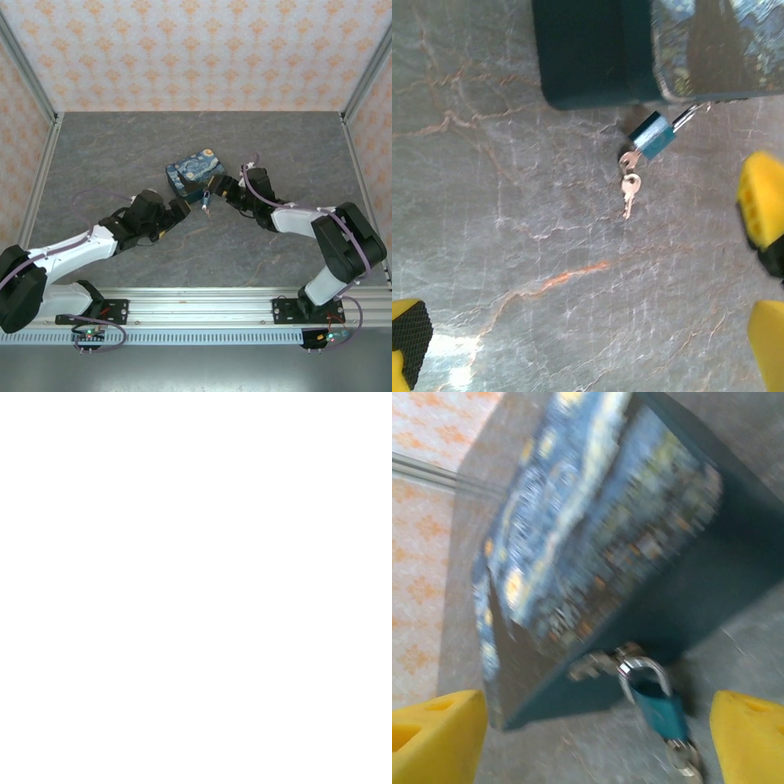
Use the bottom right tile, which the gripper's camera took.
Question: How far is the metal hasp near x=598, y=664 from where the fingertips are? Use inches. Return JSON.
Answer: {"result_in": 1.6}

